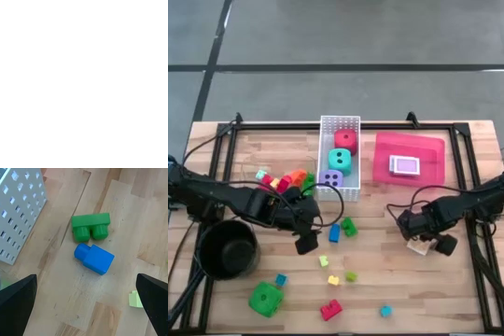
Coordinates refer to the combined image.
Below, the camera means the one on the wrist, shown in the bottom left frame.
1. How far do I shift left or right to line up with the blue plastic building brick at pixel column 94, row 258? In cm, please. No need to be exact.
Right: 2 centimetres.
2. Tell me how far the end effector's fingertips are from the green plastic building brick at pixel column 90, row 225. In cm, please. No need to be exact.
15 centimetres.
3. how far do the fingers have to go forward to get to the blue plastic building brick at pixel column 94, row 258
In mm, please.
117 millimetres.
